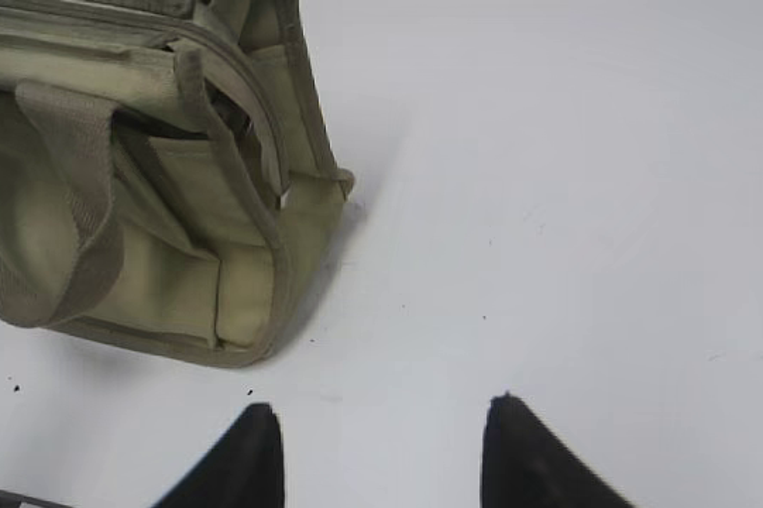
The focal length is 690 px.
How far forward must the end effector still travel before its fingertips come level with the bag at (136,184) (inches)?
8.0 inches
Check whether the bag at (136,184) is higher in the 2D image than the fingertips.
yes
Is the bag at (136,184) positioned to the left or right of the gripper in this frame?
left
